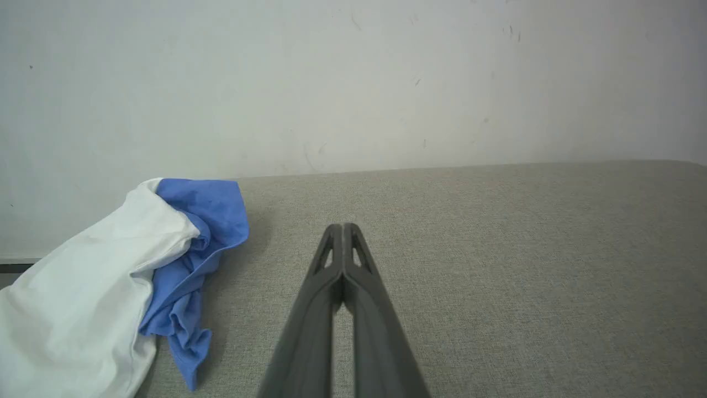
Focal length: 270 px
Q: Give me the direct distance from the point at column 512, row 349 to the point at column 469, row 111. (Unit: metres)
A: roughly 0.471 m
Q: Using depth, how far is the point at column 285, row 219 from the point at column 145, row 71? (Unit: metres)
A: roughly 0.440 m
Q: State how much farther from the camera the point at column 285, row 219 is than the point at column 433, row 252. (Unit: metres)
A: roughly 0.070 m
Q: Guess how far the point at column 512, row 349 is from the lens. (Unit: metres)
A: roughly 0.210 m
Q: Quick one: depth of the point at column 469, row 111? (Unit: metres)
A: roughly 0.561 m
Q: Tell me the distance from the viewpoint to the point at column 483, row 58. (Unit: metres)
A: roughly 0.504 m
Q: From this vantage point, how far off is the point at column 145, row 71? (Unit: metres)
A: roughly 0.514 m
